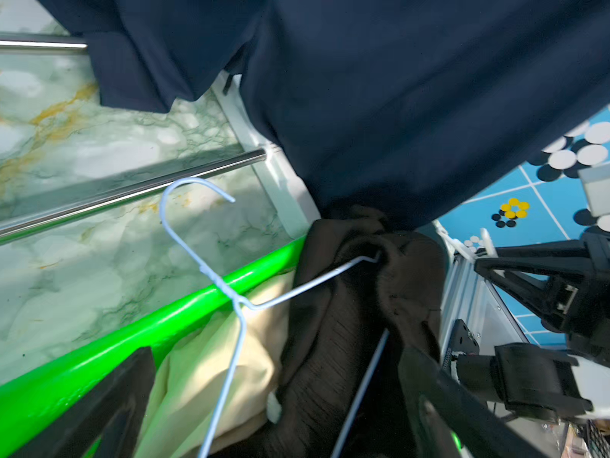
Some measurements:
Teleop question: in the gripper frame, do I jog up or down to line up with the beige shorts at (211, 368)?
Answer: Down
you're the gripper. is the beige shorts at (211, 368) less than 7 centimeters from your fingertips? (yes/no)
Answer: No
